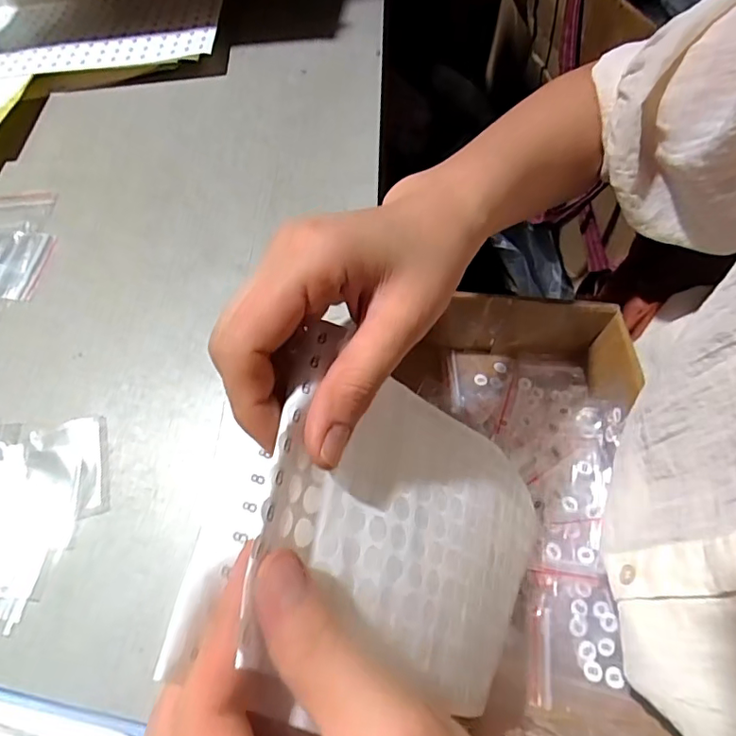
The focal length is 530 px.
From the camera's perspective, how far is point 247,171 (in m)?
0.352

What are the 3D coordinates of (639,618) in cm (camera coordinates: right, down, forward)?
(14.3, 12.9, 30.1)

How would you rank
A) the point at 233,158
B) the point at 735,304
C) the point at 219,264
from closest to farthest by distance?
the point at 735,304 → the point at 219,264 → the point at 233,158

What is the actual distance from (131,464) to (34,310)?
128 mm

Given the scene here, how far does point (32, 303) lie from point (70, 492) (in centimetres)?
12.8

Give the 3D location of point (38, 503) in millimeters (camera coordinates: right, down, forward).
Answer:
(-163, 64, 272)

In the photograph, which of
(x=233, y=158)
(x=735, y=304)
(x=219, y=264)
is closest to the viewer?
(x=735, y=304)

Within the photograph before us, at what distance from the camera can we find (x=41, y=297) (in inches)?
12.80

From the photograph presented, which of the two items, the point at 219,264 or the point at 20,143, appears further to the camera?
the point at 20,143

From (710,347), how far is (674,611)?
13.8 centimetres

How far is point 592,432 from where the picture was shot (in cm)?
39.1

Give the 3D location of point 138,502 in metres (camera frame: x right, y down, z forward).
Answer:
(-0.113, 0.063, 0.271)

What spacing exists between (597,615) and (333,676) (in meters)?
0.240

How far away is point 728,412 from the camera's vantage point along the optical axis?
257 millimetres

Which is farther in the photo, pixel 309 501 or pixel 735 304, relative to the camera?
pixel 735 304

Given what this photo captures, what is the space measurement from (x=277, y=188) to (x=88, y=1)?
29.7 cm

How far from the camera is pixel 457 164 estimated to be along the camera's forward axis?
0.263 m

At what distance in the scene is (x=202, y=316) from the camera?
30.9cm

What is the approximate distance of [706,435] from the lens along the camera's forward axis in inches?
10.75

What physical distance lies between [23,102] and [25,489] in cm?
31.0

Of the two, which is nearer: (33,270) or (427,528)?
(427,528)

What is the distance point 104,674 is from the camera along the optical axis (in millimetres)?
245

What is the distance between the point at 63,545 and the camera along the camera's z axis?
266 mm
